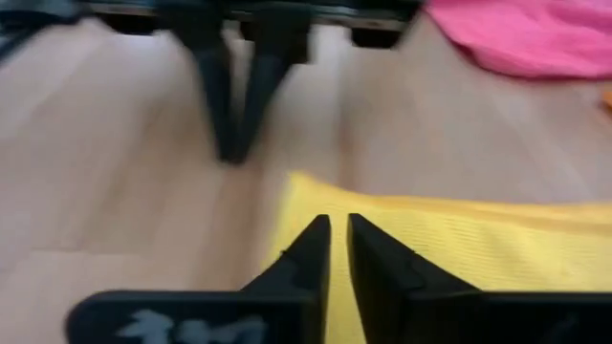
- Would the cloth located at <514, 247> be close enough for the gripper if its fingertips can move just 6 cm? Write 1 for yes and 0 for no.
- 0
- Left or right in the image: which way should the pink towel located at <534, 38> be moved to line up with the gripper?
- Left.
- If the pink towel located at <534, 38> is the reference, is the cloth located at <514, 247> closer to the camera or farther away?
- Closer.
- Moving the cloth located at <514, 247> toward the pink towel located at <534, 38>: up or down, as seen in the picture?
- Up.
